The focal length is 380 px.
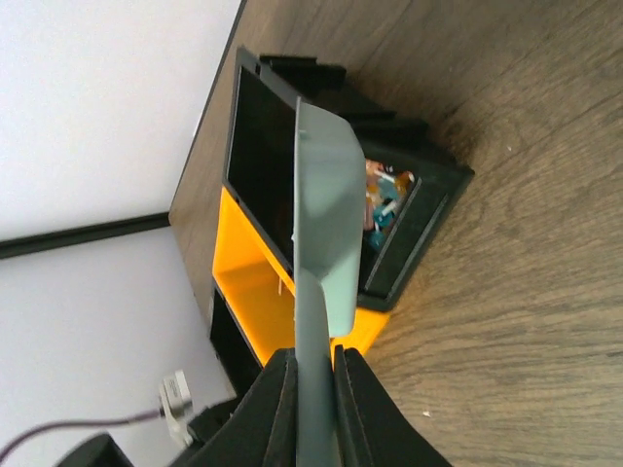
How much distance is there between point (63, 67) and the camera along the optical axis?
1.392ft

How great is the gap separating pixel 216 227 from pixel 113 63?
0.26m

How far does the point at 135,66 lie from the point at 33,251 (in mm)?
494

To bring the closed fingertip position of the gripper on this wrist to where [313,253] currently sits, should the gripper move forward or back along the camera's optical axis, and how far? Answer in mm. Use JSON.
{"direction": "forward", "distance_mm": 38}

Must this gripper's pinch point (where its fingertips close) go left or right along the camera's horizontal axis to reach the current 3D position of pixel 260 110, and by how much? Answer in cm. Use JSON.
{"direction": "left", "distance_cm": 4.0}

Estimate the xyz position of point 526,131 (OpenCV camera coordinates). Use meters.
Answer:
(0.115, -0.054, 0.200)

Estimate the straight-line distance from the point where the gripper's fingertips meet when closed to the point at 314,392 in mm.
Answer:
17

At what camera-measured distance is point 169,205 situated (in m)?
0.85

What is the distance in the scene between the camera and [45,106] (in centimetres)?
46.5

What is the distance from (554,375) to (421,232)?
0.371 feet

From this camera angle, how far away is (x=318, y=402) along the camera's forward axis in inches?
3.02

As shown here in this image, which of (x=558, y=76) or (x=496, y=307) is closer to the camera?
(x=558, y=76)

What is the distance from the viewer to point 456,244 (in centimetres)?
25.1

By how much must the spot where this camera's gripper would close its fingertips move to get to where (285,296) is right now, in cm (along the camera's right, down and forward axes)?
(-2.7, 3.3, 31.4)

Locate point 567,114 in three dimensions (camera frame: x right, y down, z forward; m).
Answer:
(0.126, -0.058, 0.184)

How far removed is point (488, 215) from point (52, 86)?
490 mm

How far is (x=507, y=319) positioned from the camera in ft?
0.76

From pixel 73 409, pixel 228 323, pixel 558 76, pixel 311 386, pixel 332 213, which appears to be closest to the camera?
pixel 311 386

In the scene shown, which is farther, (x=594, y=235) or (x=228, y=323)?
(x=228, y=323)

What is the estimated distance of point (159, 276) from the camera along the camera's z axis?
2.747ft

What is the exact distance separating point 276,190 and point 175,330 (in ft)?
1.94

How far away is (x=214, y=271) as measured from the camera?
0.41m

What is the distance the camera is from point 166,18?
0.42m

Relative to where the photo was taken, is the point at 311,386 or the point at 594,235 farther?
the point at 594,235

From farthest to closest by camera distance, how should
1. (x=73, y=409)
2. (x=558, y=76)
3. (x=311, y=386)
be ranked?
(x=73, y=409) > (x=558, y=76) > (x=311, y=386)

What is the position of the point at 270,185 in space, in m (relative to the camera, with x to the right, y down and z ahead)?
(-0.035, -0.043, 0.336)

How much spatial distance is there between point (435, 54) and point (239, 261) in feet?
0.90
